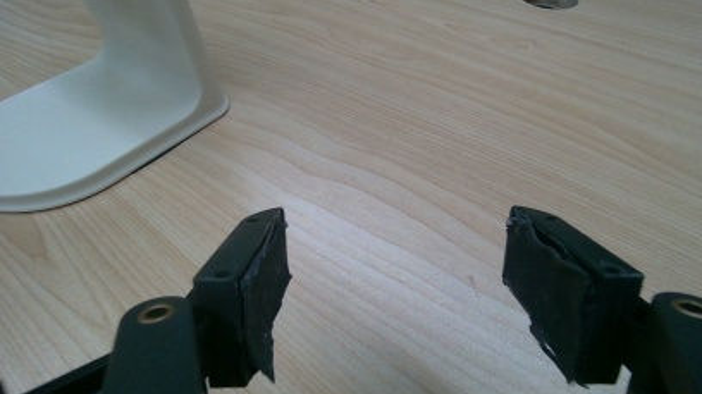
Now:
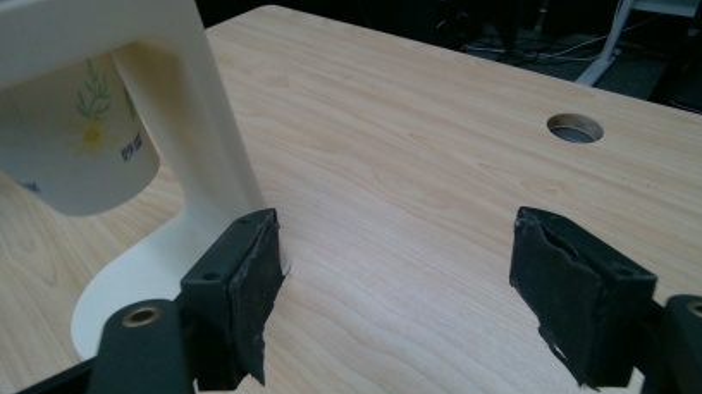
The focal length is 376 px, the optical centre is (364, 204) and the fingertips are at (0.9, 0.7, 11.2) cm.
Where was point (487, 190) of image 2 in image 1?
[454, 45]
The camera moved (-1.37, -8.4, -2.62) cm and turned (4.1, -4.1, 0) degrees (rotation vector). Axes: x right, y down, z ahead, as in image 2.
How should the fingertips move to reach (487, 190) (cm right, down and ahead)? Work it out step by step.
Match in image 1: (454, 45)
Lens distortion: small
With the camera's turn undone = (454, 45) rotated by (-4.1, 4.1, 0) degrees = (480, 73)
Disparity in y = 73 - 190 = -117 px
Pixels from centre = 73 - 204 = -131 px
Depth = (focal length * move down - pixels from centre * move ahead) / disparity = (376 * (-8.4) - (-131) * (-2.62)) / (-117) = (-3158.4 - 343.22) / (-117) = -3501.62 / (-117) = 29.9 cm
Right of the camera = (x - centre x) * depth / focal length = (487 - 364) * 29.9 / 376 = 9.8 cm
Down from the camera = (y - centre y) * depth / focal length = (190 - 204) * 29.9 / 376 = -1.1 cm
Offset = (right, down, depth) - fingertips = (9.8, -1.1, 29.9) - (0.9, 0.7, 11.2) = (8.9, -1.8, 18.7) cm
Between the fingers? no
